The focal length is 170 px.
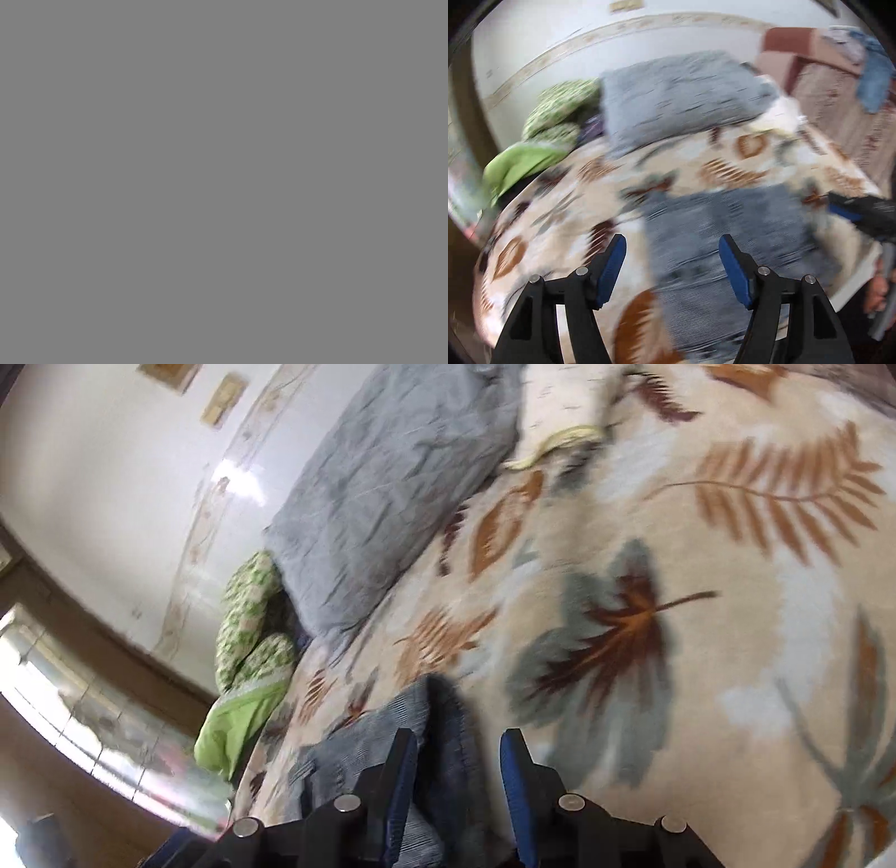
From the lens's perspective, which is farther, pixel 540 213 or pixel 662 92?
pixel 662 92

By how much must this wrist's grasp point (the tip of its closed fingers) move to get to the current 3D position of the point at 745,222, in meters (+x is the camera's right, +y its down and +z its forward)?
(0.100, 0.006, 0.086)

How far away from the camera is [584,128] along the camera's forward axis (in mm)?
635

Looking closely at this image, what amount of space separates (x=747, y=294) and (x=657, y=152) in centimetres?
47.7

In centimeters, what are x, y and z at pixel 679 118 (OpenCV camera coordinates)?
(2.6, -23.2, 50.2)

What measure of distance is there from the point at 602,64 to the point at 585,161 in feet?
1.959

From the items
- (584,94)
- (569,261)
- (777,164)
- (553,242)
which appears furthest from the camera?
(584,94)

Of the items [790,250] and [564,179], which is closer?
[790,250]

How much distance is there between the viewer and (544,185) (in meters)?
0.470

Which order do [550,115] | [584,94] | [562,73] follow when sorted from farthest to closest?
[562,73] > [584,94] > [550,115]

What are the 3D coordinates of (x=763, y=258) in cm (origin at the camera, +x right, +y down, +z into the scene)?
(11.4, 8.1, 17.7)

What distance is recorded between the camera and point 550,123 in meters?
0.490

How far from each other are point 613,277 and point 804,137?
27.27 inches

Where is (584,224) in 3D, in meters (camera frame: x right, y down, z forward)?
(-0.179, 0.067, 0.319)

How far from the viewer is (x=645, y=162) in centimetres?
47.4

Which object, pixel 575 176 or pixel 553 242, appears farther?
pixel 575 176

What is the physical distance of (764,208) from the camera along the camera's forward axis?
0.754 feet

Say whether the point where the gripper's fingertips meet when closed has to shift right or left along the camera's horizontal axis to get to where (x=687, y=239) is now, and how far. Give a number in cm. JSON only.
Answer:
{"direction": "right", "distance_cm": 2.1}

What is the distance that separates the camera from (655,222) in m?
0.243

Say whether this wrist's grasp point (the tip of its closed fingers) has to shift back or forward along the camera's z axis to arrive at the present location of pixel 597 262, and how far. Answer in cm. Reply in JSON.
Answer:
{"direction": "back", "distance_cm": 5.0}

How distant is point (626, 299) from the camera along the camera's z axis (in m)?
0.203

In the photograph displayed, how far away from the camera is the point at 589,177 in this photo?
456mm

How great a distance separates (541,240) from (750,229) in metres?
0.413

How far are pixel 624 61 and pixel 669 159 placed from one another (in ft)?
2.259

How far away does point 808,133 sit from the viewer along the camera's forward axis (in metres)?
0.477

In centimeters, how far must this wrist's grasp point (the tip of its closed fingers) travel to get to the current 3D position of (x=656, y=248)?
9.6

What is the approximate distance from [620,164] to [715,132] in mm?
332
